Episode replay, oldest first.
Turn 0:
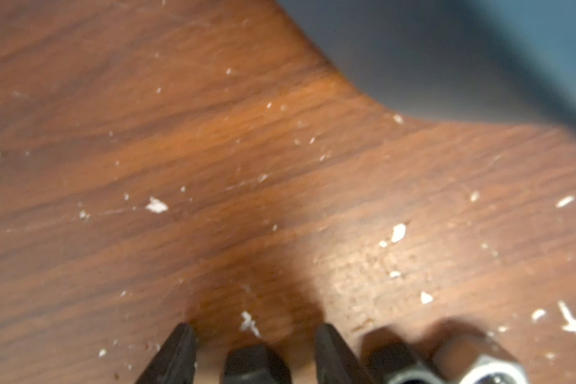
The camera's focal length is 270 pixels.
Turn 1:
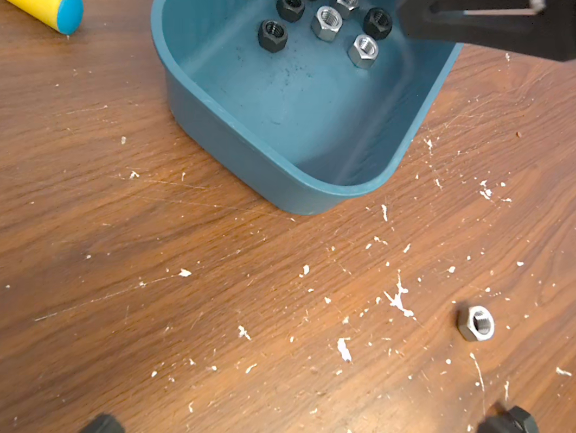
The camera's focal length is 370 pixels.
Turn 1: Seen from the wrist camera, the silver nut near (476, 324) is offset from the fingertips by 14.1 centimeters right.
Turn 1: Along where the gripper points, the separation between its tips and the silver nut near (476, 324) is 15.8 centimeters.
